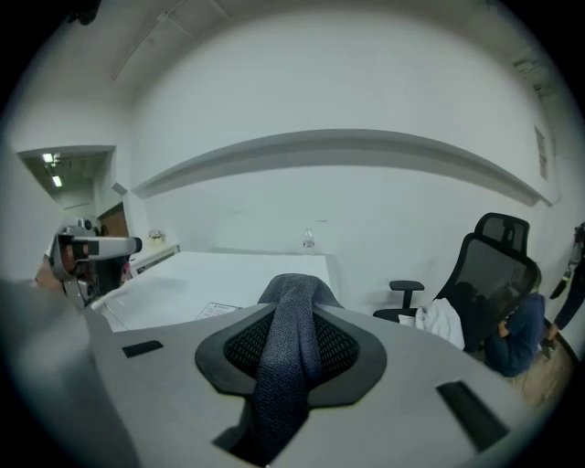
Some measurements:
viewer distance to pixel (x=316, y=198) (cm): 83.3
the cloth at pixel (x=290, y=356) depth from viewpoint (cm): 6.8
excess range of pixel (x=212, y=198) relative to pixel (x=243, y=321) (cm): 93.9
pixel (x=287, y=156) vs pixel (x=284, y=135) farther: pixel (x=287, y=156)
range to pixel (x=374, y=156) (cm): 67.9
